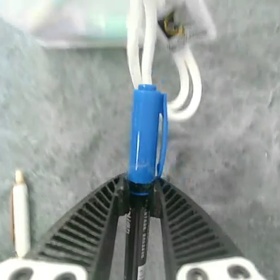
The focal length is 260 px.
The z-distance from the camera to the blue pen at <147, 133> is 12.0 cm.
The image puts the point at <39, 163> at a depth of 24.8 cm.
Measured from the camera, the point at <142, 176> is 12.3 cm away.
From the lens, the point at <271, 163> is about 20.1 cm away.
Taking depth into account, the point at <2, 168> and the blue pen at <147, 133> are 19.0 cm apart.
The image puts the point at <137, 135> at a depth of 12.1 cm.
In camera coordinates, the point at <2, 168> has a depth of 25.4 cm.
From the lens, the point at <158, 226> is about 19.4 cm away.
